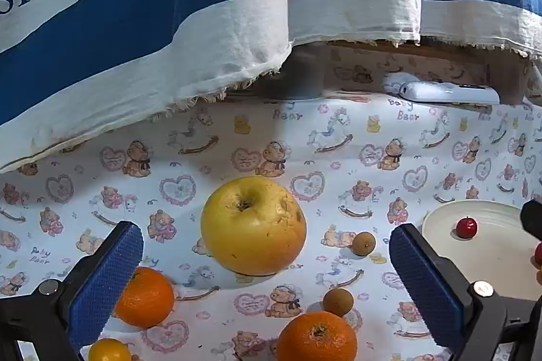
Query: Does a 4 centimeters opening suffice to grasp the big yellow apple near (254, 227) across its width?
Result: no
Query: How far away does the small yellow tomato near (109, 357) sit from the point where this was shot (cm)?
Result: It's about 12.6 centimeters away.
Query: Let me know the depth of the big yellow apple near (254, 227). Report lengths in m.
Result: I'd say 0.215 meters.
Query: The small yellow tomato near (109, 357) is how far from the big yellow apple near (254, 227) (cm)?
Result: Approximately 14.2 centimeters.
